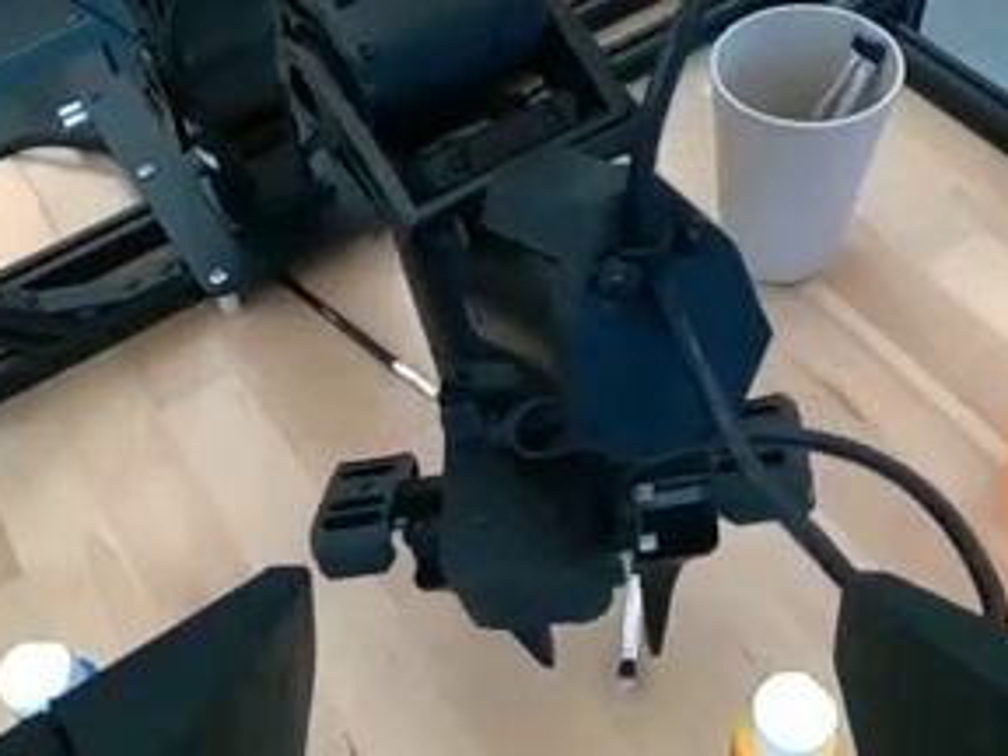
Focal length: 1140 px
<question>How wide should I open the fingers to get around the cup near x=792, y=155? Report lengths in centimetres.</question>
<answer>7.2 cm</answer>
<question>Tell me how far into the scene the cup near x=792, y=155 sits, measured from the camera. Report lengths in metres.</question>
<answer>0.516 m</answer>
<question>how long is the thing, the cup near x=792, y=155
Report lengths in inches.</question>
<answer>5.2 in</answer>
